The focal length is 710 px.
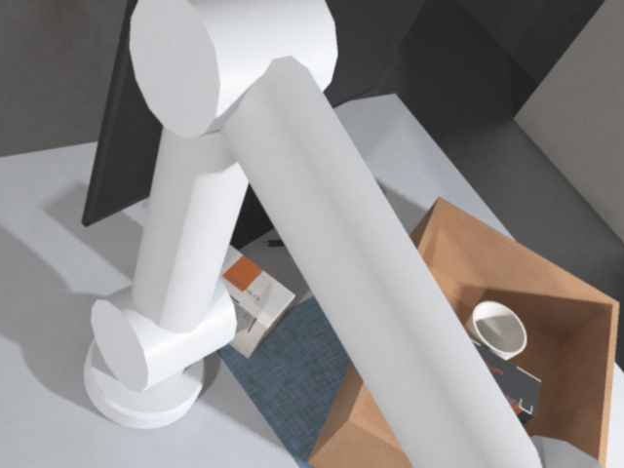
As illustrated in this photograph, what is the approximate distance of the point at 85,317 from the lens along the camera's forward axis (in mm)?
830

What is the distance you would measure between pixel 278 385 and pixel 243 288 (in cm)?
13.0

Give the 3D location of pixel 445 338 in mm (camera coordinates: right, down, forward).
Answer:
(84, 66, 448)

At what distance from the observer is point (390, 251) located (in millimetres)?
454

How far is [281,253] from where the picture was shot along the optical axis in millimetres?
1001

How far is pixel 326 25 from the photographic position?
498mm

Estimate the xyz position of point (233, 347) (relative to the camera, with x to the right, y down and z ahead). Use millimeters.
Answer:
(-97, 140, 877)

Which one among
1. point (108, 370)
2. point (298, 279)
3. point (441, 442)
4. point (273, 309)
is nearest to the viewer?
point (441, 442)

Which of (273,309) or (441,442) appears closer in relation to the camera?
(441,442)

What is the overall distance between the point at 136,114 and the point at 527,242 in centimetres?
230.7

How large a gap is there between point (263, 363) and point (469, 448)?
473mm

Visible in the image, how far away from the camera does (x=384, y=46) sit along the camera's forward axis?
1053mm

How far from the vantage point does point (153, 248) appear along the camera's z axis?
0.611m

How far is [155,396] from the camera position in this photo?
0.764 metres

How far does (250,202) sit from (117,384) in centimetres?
35.8

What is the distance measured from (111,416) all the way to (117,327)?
134mm

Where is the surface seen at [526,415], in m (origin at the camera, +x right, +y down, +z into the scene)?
(0.264, 0.223, 0.871)

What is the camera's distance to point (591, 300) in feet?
3.341

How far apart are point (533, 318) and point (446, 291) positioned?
5.61 inches

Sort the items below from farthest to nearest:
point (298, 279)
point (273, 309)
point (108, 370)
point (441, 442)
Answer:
point (298, 279)
point (273, 309)
point (108, 370)
point (441, 442)

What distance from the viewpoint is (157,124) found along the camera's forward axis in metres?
0.739

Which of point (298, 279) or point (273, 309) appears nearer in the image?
point (273, 309)
